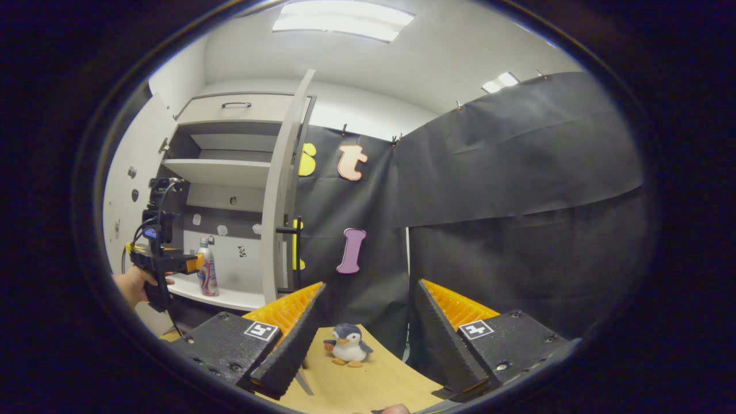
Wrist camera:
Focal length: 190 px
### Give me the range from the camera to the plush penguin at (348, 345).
441 millimetres

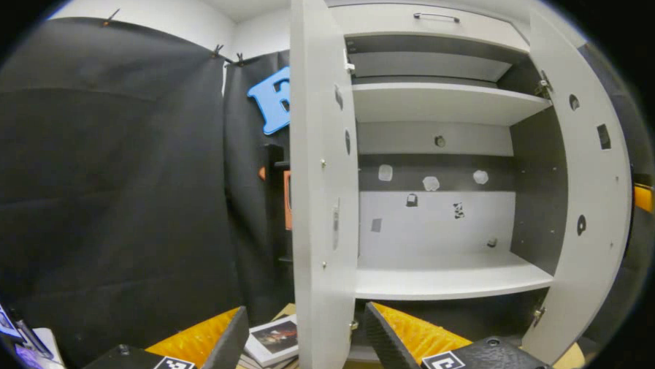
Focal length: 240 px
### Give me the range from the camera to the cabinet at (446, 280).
409 millimetres

